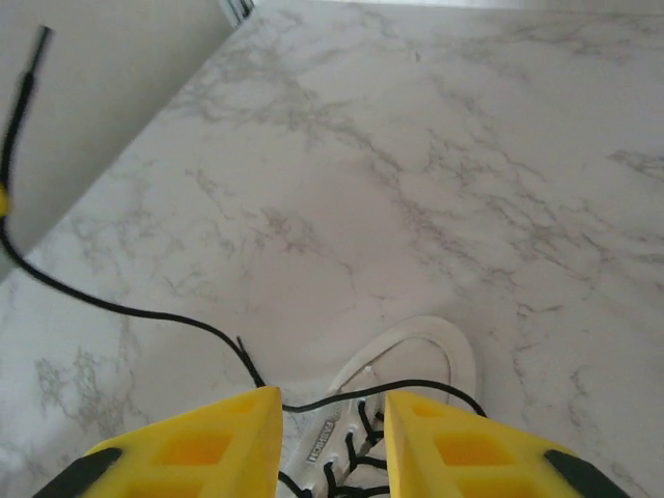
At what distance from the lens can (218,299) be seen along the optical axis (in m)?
0.38

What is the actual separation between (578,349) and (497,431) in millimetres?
235

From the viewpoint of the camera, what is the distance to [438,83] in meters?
0.43

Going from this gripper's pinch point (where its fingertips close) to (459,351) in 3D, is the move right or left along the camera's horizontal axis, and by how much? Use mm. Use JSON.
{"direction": "right", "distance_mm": 76}

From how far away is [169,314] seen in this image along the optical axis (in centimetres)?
39.1

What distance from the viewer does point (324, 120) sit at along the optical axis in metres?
0.46

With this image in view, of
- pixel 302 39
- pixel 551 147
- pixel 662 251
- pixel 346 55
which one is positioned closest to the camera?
pixel 662 251

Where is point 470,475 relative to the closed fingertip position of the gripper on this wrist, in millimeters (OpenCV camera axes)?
(20, -3, -34)

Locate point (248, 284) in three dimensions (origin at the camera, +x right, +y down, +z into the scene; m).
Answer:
(-0.077, 0.030, 0.380)

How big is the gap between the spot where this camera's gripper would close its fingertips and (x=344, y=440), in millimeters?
154

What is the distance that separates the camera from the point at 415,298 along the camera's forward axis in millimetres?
319

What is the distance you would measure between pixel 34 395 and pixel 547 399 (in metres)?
0.46

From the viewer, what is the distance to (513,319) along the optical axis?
286mm

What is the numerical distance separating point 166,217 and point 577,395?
0.43m

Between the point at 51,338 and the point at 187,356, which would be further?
the point at 51,338

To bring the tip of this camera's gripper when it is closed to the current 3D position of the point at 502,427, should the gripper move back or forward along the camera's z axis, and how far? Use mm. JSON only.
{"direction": "back", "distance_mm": 21}

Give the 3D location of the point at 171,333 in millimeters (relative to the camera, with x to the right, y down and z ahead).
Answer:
(-150, 76, 382)

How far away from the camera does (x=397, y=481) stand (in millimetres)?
77

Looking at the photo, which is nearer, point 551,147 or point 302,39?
point 551,147

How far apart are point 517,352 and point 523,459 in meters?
0.24

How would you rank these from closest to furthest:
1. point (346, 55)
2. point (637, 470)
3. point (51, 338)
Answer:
point (637, 470) → point (51, 338) → point (346, 55)

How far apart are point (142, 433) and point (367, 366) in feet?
0.66

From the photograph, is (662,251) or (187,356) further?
(187,356)

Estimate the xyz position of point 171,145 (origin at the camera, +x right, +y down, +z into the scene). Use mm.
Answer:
(-211, -141, 537)

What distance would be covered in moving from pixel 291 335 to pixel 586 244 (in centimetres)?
23.6

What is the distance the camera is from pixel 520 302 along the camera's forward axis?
0.29 m

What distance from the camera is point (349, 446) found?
0.22 metres
